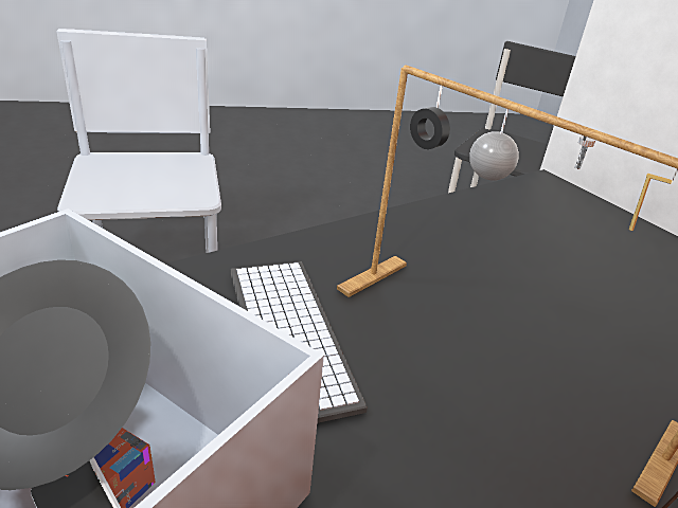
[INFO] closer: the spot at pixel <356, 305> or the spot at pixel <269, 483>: the spot at pixel <269, 483>
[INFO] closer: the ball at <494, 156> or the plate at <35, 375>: the plate
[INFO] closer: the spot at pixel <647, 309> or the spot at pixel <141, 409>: the spot at pixel <141, 409>
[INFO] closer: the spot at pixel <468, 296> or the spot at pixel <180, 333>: the spot at pixel <180, 333>
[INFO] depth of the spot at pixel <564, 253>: 1.152 m
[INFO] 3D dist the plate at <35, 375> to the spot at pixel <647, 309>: 0.999 m
